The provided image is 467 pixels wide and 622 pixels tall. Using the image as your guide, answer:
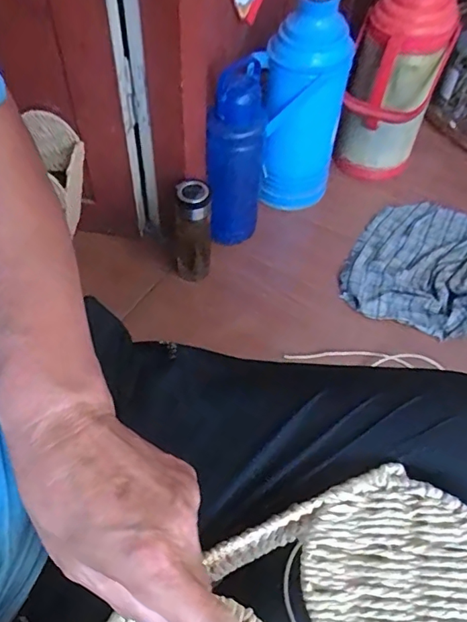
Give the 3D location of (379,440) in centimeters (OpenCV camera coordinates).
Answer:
(9.3, 8.5, 33.3)

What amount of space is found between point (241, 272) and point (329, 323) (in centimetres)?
22.2

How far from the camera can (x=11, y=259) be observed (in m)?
0.295

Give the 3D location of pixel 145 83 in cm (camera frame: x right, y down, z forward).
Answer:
(-14.5, -35.0, 87.4)

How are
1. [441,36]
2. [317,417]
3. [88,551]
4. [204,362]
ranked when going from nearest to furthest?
1. [88,551]
2. [317,417]
3. [204,362]
4. [441,36]

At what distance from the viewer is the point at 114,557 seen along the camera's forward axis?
0.215m

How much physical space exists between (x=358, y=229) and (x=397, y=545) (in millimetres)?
913

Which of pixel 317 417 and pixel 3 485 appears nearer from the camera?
pixel 3 485

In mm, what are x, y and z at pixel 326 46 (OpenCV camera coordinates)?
(145, -422, 957)

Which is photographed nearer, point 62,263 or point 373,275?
point 62,263

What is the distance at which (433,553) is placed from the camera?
292 millimetres

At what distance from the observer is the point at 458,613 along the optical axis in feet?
0.896

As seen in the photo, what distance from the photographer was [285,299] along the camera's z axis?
1.044 meters

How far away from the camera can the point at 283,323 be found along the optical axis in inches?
39.61

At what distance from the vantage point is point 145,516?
0.226 meters

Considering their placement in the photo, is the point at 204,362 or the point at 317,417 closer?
the point at 317,417

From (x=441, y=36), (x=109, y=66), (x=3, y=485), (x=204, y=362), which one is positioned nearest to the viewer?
(x=3, y=485)

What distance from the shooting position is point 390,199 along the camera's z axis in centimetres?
116.8

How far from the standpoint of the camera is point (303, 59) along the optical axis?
0.972 m

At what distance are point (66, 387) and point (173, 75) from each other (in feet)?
2.246

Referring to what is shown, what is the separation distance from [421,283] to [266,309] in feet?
0.958

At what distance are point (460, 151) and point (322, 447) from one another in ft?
3.716

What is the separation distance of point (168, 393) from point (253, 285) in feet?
2.335
